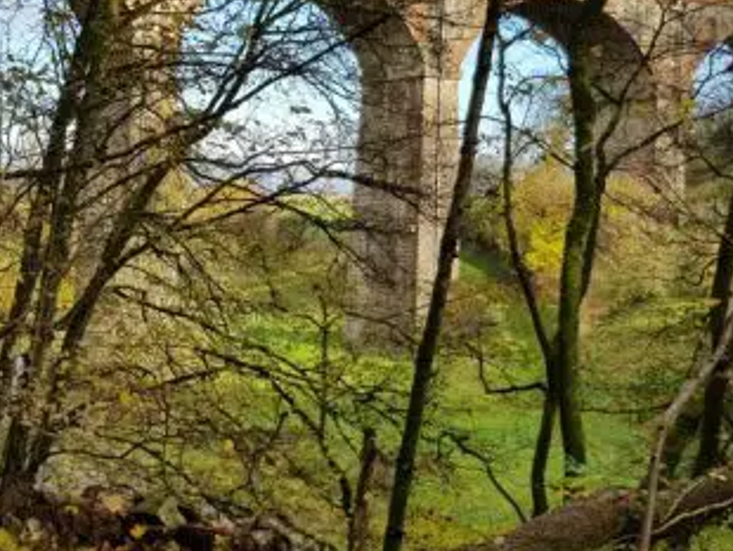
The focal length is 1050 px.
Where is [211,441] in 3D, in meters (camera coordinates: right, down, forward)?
(-1.15, 1.22, 7.77)

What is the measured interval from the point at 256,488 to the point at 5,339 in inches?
83.1

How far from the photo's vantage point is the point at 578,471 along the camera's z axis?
7.81 meters

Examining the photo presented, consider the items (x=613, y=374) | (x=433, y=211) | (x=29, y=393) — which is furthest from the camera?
(x=613, y=374)

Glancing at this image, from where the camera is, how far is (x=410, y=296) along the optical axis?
943cm

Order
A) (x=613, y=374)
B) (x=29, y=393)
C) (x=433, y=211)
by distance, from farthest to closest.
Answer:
(x=613, y=374) → (x=433, y=211) → (x=29, y=393)

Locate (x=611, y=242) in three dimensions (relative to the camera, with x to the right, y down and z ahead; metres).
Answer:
(2.75, -0.38, 11.97)

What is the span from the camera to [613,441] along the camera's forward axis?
12.7 m

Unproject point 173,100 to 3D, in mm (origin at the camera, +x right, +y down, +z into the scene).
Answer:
(-1505, -1365, 8116)

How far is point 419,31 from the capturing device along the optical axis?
346 inches

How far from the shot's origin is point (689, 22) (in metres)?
9.24

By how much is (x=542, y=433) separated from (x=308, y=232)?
8.58 feet

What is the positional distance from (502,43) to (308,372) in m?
2.96

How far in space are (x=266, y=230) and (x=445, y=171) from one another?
1624 mm

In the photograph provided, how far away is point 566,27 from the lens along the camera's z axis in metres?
8.52

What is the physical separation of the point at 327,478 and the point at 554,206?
19.0ft

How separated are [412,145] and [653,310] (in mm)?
3690

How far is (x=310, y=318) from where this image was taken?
8.71m

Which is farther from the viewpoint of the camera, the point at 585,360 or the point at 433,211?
the point at 585,360

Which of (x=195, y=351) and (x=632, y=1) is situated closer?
(x=195, y=351)

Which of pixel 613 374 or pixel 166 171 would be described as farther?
pixel 613 374

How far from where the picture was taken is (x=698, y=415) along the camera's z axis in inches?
335

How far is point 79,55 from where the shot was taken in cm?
785
